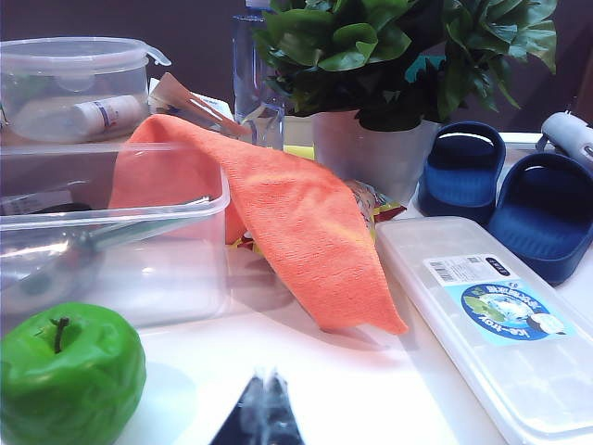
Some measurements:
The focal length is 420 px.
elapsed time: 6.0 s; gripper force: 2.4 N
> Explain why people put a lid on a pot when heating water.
A lid keeps the heat in, so the water boils faster.
> Identify whichever of the orange towel @ (288, 213) and the spot @ (65, 264) lies farther from the camera.
Of the orange towel @ (288, 213) and the spot @ (65, 264), the camera is farther from the orange towel.
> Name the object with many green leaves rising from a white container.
It is a potted plant.
> What depth does the camera see the point at (301, 147) at?
Relative to the camera, the point at (301, 147) sits at a depth of 0.607 meters.
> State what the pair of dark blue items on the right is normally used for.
Wearing on the feet.
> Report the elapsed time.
The elapsed time is 6.0 s.
> Give me the depth of the box @ (181, 273).
The box @ (181, 273) has a depth from the camera of 0.315 meters.
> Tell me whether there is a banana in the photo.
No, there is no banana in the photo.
